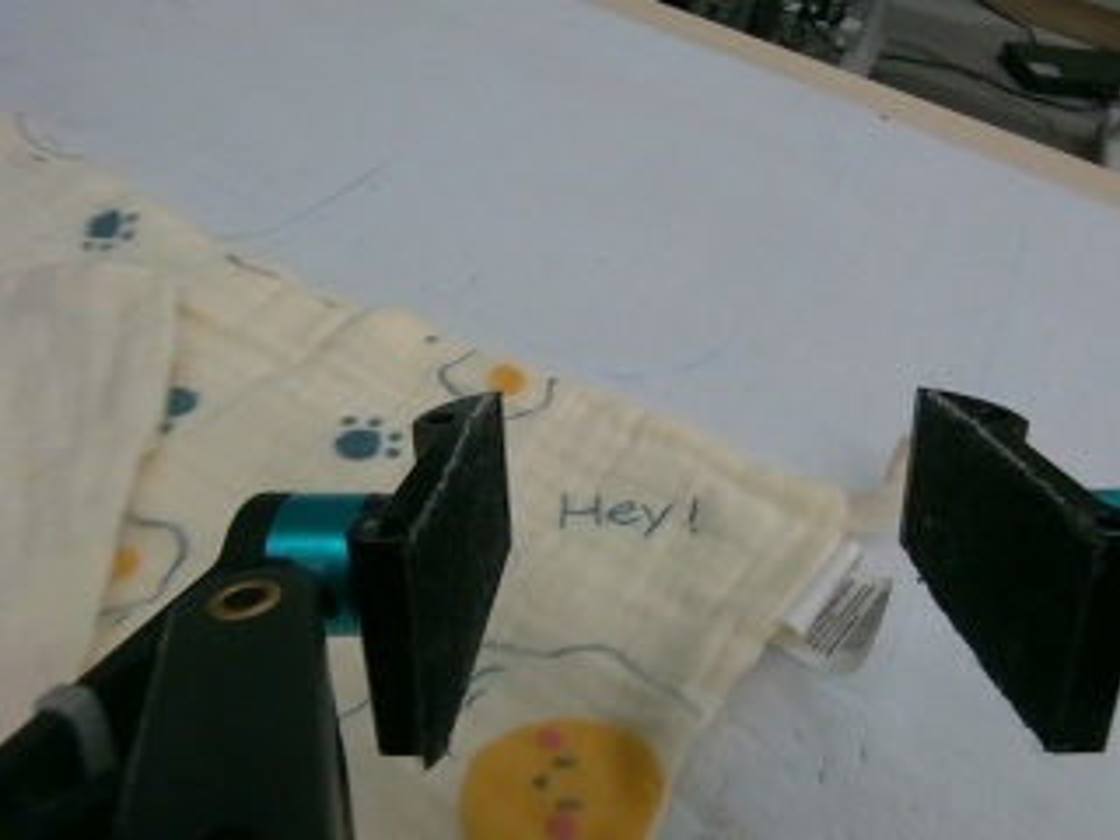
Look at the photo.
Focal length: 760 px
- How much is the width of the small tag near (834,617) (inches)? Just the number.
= 0.7
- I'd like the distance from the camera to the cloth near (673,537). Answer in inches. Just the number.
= 7.1
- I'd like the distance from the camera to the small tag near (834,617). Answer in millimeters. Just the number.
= 173
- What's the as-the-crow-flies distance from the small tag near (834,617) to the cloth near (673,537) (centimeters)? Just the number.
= 4.1
